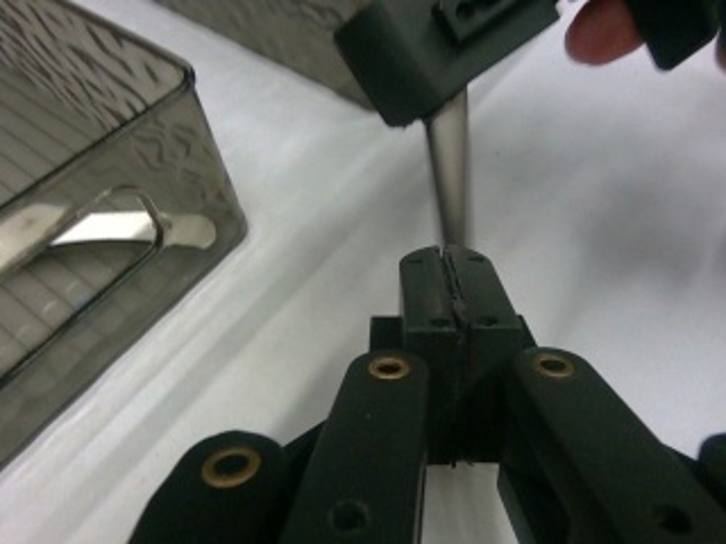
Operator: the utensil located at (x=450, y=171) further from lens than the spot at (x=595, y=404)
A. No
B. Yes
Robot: B.
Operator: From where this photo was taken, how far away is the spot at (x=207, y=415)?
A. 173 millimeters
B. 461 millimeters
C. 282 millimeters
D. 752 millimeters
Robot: A.
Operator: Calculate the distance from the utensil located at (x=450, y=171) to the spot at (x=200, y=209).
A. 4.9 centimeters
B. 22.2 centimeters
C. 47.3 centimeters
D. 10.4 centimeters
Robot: D.
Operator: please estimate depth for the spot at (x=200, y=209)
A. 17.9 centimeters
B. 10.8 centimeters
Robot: A.
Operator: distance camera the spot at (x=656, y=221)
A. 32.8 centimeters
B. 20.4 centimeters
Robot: B.
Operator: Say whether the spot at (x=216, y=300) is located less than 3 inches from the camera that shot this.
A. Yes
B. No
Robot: B.
